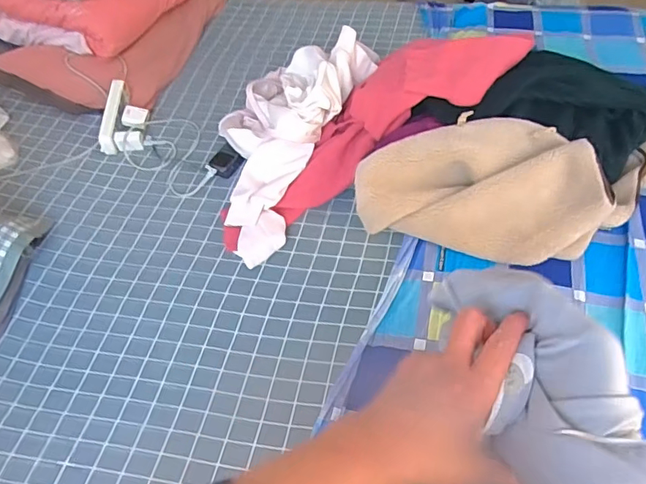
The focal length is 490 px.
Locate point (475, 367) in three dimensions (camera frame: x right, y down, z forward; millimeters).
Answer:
(99, 82, 316)

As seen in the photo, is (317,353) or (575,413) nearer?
(575,413)

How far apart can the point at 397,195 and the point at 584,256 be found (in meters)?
0.393

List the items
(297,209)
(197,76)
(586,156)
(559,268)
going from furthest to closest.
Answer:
1. (197,76)
2. (297,209)
3. (559,268)
4. (586,156)

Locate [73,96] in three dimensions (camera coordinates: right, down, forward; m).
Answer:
(-0.676, -0.395, 1.402)

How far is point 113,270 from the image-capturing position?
107.8 centimetres

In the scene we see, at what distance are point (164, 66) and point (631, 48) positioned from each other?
1360 millimetres

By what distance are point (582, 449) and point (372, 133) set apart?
0.882 m

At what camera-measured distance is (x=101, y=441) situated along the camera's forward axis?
851 mm

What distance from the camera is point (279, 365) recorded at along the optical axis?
906mm

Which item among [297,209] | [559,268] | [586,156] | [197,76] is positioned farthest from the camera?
[197,76]

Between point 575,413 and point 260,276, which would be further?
point 260,276

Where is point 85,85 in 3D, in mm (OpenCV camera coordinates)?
(-642, -428, 1400)

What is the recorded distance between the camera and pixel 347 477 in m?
0.289

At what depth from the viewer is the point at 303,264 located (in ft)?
3.385

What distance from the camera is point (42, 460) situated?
838 mm

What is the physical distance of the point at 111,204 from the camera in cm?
118.9

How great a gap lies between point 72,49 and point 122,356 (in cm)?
94.7

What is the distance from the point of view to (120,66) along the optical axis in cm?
143.7

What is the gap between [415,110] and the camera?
1.074 m

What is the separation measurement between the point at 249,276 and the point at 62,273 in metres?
0.410

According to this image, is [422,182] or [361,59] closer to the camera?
[422,182]

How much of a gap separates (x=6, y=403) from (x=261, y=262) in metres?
0.509
